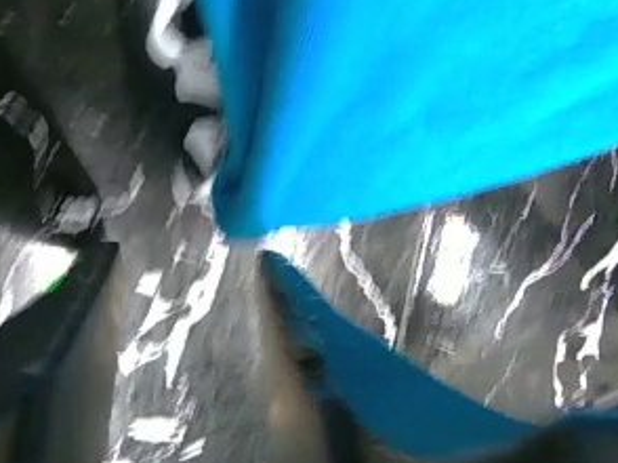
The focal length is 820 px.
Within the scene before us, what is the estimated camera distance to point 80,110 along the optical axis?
5.12 inches

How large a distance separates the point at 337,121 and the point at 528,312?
0.387ft

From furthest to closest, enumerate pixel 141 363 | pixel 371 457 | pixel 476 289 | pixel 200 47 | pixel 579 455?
1. pixel 476 289
2. pixel 141 363
3. pixel 200 47
4. pixel 371 457
5. pixel 579 455

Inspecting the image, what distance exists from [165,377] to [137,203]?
5.1 cm

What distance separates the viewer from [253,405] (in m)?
0.207

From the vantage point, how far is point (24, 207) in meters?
0.136

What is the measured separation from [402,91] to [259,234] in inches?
1.51

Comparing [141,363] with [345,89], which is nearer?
[345,89]

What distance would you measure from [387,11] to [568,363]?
6.79 inches

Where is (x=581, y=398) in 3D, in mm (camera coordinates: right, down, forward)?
(93, 57, 303)

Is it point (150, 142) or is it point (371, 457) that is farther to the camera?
point (150, 142)

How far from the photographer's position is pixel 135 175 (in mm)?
144

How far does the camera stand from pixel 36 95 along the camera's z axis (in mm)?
124

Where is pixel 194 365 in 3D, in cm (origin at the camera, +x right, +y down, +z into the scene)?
(-2.6, 3.0, 18.6)

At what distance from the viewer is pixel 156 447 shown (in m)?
0.198

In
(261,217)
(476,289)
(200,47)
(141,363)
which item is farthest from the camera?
(476,289)

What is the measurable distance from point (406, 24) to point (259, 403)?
0.341ft

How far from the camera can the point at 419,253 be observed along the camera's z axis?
0.202 m

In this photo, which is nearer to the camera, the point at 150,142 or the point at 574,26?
the point at 150,142

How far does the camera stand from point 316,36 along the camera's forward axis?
0.138 meters

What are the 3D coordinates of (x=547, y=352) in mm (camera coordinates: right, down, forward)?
(72, 37, 267)

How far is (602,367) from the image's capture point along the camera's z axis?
0.295m

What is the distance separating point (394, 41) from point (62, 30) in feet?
0.197
